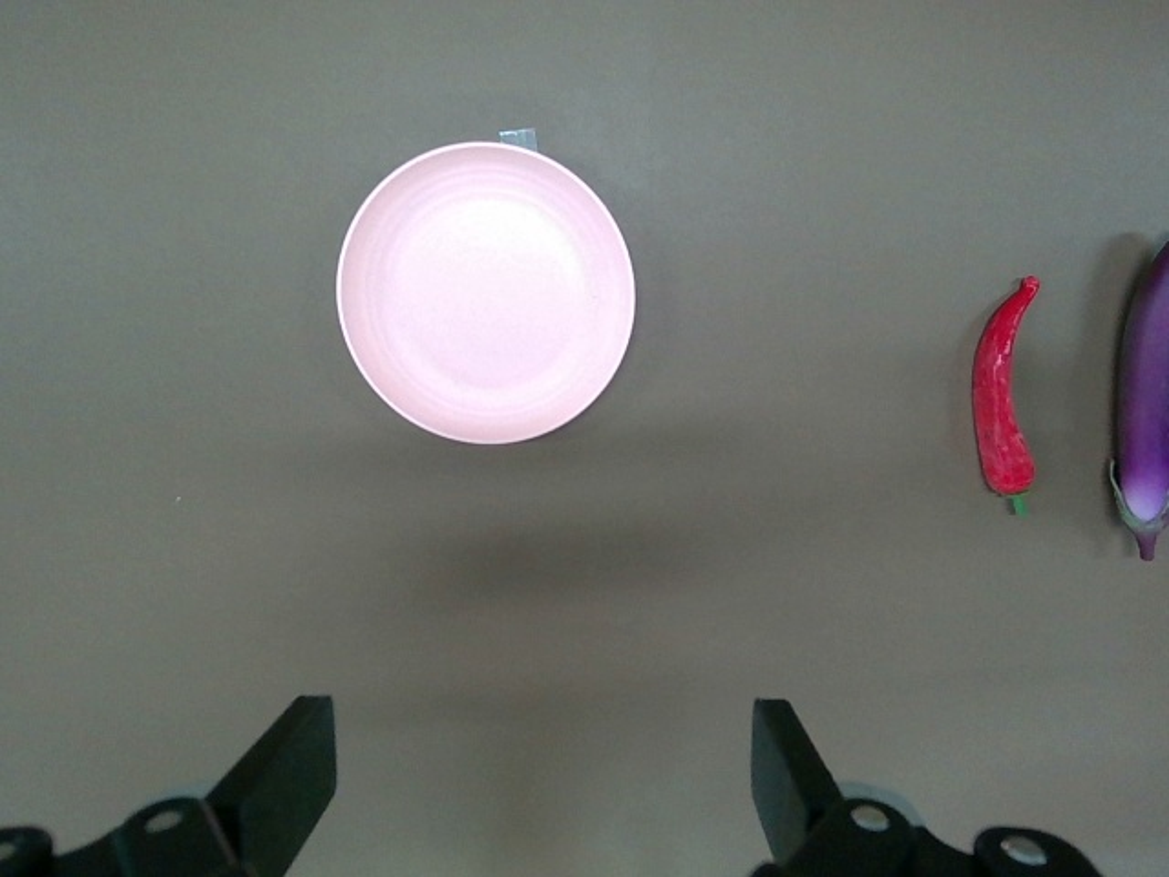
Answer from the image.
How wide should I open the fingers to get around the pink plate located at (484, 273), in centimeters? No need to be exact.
20 centimeters
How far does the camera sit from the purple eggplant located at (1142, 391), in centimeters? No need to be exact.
51 centimeters
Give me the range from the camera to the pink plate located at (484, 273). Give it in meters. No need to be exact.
0.49 meters
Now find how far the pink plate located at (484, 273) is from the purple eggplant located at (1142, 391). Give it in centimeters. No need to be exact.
48 centimeters
